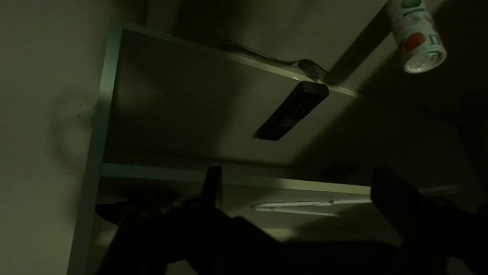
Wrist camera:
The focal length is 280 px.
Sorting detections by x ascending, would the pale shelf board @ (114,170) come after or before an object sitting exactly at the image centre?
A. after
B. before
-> B
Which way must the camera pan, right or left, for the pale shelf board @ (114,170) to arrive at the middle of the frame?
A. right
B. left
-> B
